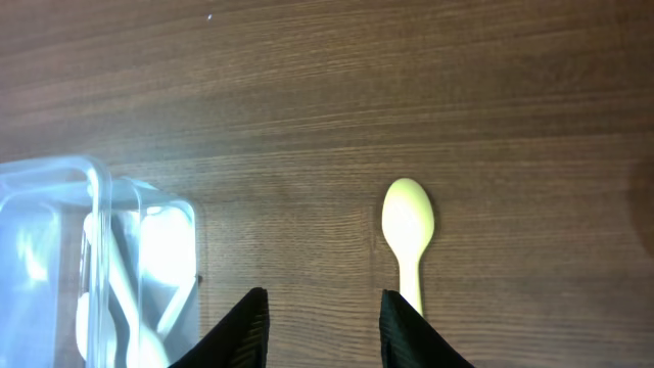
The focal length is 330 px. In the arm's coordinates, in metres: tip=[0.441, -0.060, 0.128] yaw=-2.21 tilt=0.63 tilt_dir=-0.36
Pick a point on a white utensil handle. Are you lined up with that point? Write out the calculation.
White utensil handle: pixel (410, 275)
Where the gripper would land if lowered vertically: (364, 269)
Error right in the picture ≈ 0.030 m
Error up in the picture ≈ -0.004 m
Picture right, in the arm's axes = (cos(yaw), sin(yaw)) = (cos(-2.21), sin(-2.21)) = (-0.597, -0.803)
Picture up, in the arm's axes = (-sin(yaw), cos(yaw)) = (0.803, -0.597)
Move = error right × picture right + error up × picture up = 0.030 × (-0.597, -0.803) + (-0.004) × (0.803, -0.597) = (-0.021, -0.022) m
Target = tip + move = (0.441, -0.060) + (-0.021, -0.022) = (0.420, -0.082) m
Length of the move = √((-0.021)² + (-0.022)²) = 0.030 m
Lined up (within 0.02 m)? 0.030 ≥ 0.02, so no
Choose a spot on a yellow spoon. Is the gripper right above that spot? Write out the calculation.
Yellow spoon: pixel (407, 213)
Where the gripper would land if lowered vertically: (364, 269)
Error right in the picture ≈ 0.030 m
Error up in the picture ≈ 0.037 m
Picture right, in the arm's axes = (cos(yaw), sin(yaw)) = (cos(-2.21), sin(-2.21)) = (-0.597, -0.803)
Picture up, in the arm's axes = (-sin(yaw), cos(yaw)) = (0.803, -0.597)
Move = error right × picture right + error up × picture up = 0.030 × (-0.597, -0.803) + 0.037 × (0.803, -0.597) = (0.012, -0.046) m
Target = tip + move = (0.441, -0.060) + (0.012, -0.046) = (0.453, -0.106) m
Length of the move = √(0.012² + (-0.046)²) = 0.048 m
Lined up (within 0.02 m)? 0.048 ≥ 0.02, so no
